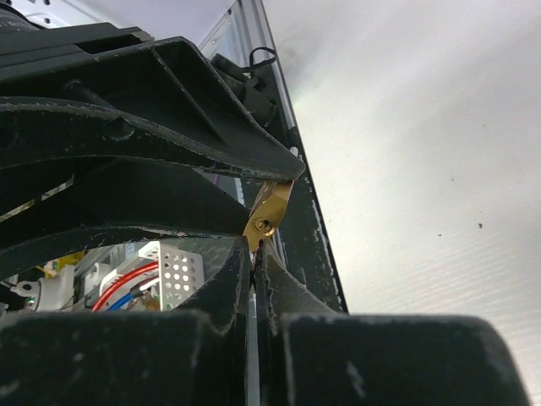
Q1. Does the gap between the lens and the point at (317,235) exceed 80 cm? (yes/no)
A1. No

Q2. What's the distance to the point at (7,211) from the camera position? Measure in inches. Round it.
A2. 5 in

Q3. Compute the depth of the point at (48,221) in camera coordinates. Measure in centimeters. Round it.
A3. 14 cm

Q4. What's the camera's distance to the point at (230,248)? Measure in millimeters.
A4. 539 mm

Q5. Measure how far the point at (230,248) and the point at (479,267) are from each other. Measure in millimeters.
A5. 329 mm

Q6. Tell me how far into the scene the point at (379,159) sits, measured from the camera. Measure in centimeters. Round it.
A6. 40 cm

